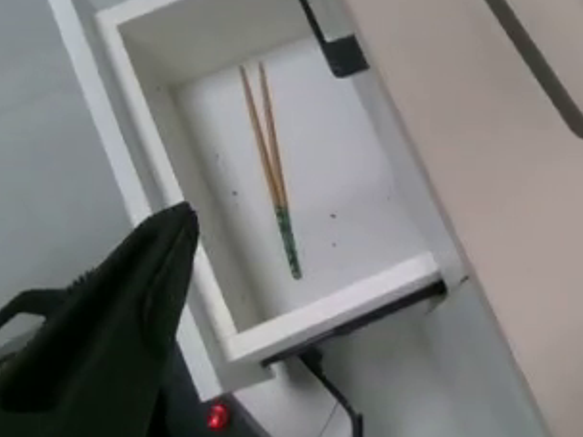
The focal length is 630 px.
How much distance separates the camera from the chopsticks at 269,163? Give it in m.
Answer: Depth: 0.666 m.
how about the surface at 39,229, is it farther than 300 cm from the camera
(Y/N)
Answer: N
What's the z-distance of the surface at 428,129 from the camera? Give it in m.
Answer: It's roughly 0.226 m from the lens.
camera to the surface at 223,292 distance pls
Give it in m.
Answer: The depth is 0.531 m.
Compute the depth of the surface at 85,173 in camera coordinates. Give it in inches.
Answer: Looks like 43.8 in.
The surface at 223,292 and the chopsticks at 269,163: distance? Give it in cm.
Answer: approx 18.3 cm
